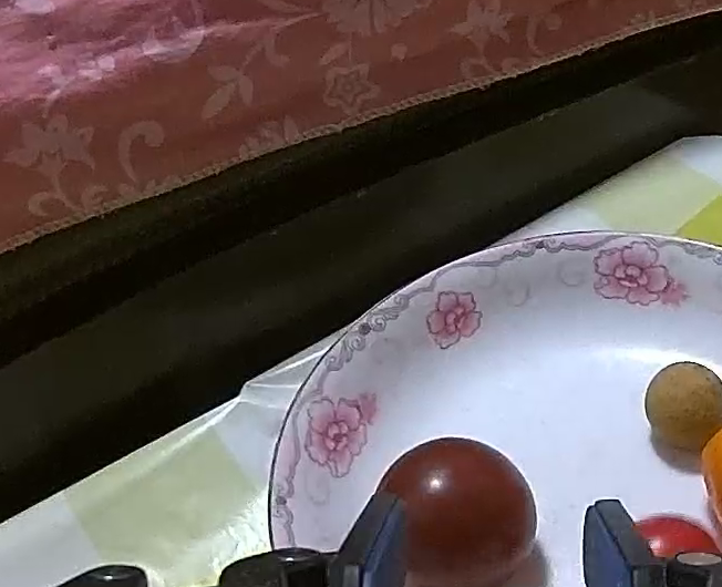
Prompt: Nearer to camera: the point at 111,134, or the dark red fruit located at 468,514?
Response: the dark red fruit located at 468,514

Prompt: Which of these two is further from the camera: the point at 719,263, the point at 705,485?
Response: the point at 719,263

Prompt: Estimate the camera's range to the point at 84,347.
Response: 266 mm

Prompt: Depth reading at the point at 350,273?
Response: 302 mm

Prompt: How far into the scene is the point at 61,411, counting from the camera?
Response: 270 mm

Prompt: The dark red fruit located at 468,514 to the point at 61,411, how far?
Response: 151 mm

